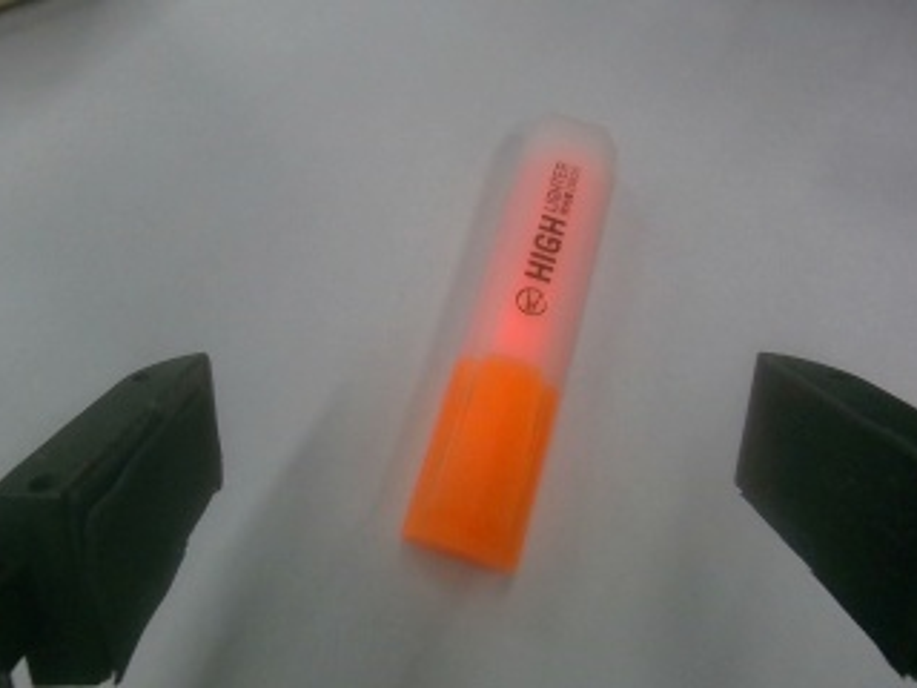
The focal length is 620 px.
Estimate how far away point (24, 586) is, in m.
0.060
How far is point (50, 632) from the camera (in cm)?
6.2
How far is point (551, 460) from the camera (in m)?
0.140
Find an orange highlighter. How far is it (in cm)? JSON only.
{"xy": [471, 500], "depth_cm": 12.3}
